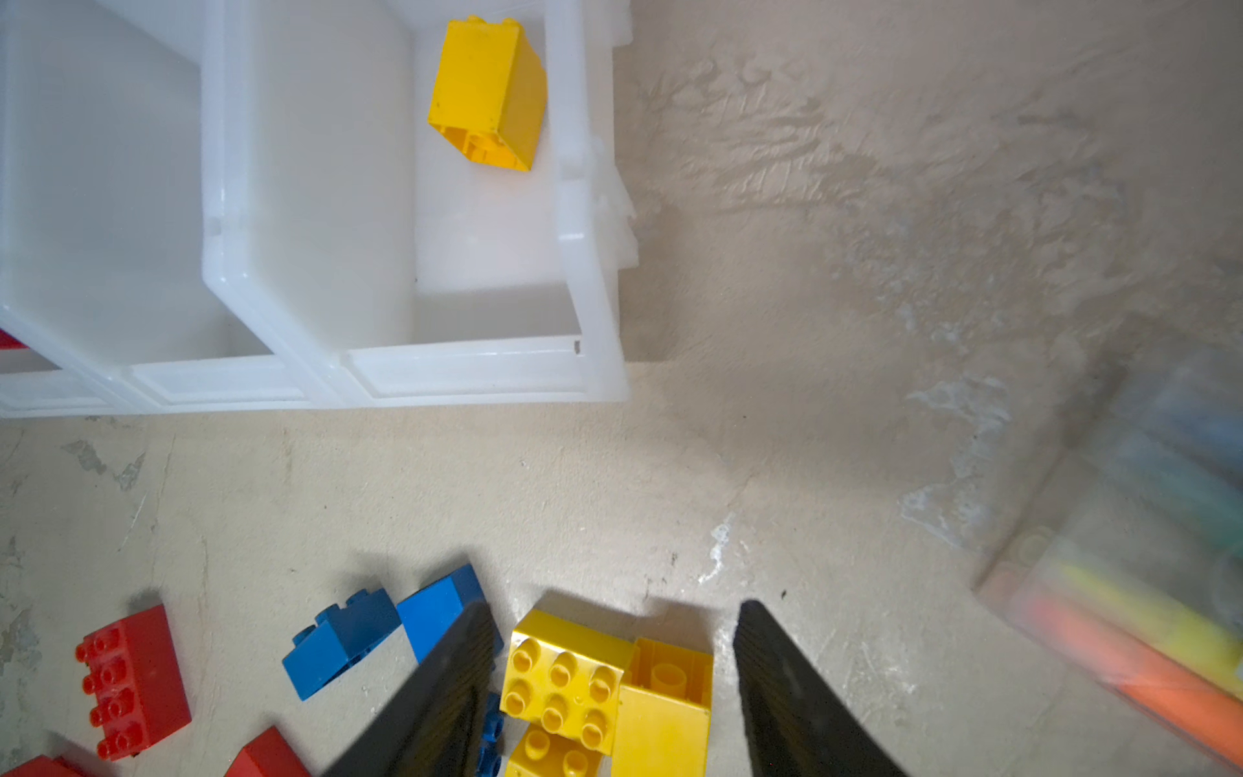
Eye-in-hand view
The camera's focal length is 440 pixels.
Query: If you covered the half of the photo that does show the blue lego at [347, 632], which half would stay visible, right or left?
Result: Right.
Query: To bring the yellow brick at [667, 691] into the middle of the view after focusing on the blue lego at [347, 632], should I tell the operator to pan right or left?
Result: Right.
